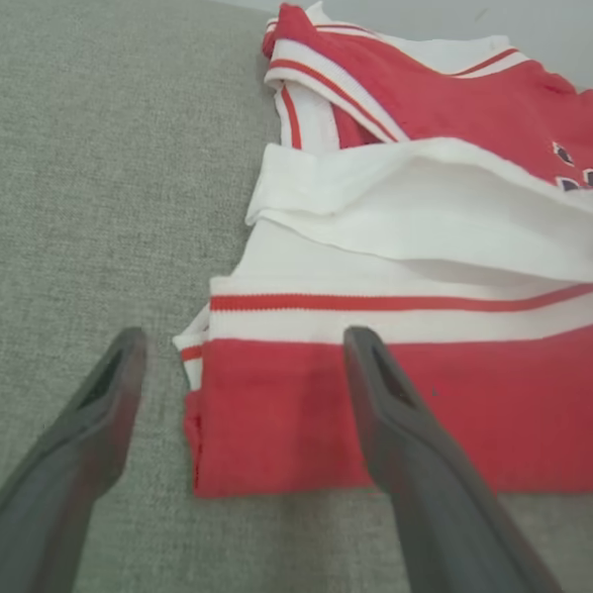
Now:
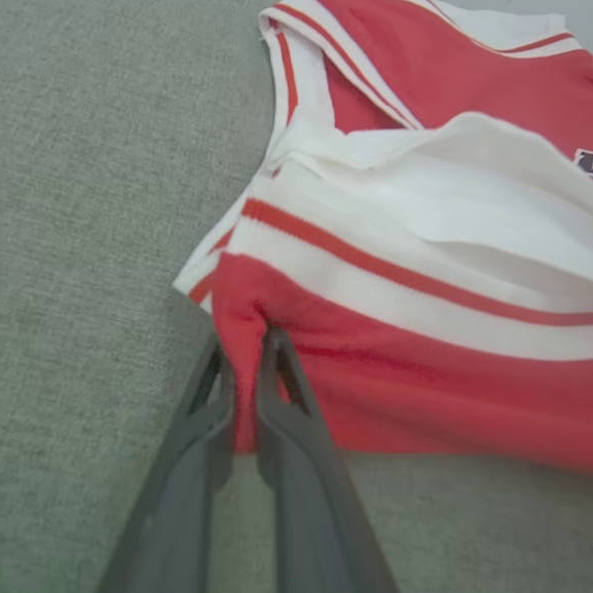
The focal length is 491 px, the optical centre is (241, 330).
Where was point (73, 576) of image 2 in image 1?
out of view
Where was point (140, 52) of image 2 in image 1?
[79, 208]
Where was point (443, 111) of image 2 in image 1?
hidden
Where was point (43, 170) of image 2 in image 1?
out of view
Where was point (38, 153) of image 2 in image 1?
out of view
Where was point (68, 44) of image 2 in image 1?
out of view
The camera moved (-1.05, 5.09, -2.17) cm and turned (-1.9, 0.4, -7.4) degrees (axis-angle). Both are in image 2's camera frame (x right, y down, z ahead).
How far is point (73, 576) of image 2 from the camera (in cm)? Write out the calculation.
In image 1: out of view, so can't triangulate
Depth by eye ~ 9.8 cm
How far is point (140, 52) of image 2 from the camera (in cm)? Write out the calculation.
In image 1: (79, 208)
Lens distortion: small
With the camera's turn undone = (79, 208) rotated by (1.9, -0.4, 7.4) degrees = (92, 170)
Parallax in y = 170 - 52 = 118 px
Pixels from centre = 170 - 330 = -160 px
Depth = (focal length * move down - pixels from centre * move ahead) / parallax = (491 * 5.09 - (-160) * (-2.17)) / 118 = (2499.19 - 347.2) / 118 = 2151.99 / 118 = 18.2 cm
